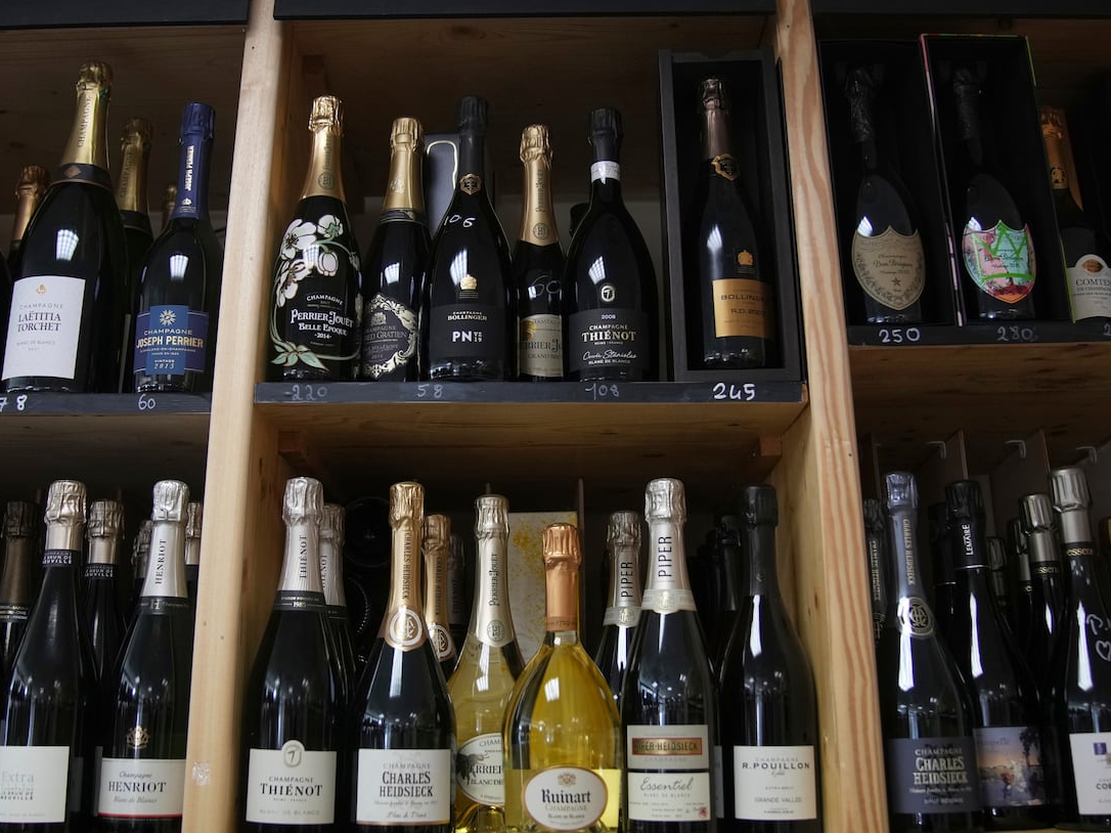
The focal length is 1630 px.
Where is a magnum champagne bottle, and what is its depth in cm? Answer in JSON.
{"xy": [72, 266], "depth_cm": 171.4}
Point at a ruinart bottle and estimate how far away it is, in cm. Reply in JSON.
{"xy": [563, 727], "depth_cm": 152.3}
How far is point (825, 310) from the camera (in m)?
1.549
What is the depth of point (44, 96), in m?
1.827
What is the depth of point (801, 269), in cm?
156.7
